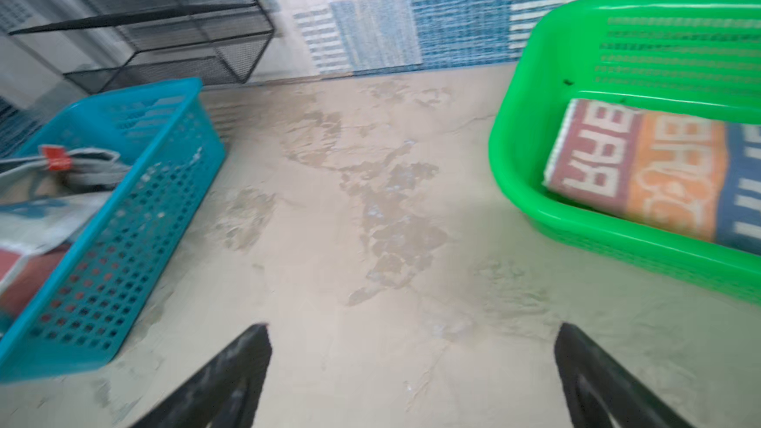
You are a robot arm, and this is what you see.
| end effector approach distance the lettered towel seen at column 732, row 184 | 15.1 cm |
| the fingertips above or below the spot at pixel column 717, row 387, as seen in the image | above |
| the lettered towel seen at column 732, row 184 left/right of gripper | right |
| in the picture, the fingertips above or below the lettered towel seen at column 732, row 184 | below |
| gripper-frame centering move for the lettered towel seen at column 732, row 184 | right by 26.7 cm, down by 2.7 cm |
